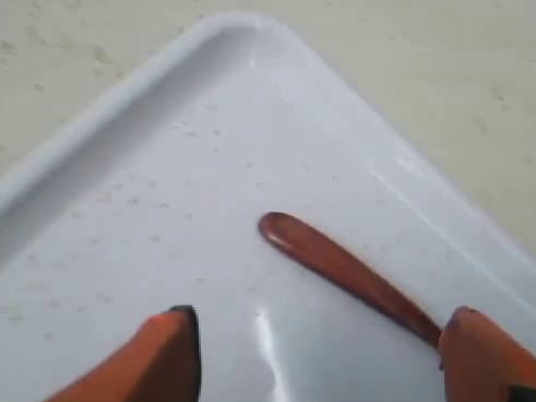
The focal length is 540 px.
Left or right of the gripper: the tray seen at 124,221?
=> left
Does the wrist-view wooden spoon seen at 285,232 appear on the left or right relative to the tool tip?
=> It's left for the wrist-view wooden spoon seen at 285,232.
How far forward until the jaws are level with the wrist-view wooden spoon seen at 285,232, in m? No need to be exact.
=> The wrist-view wooden spoon seen at 285,232 is 0.07 m ahead.
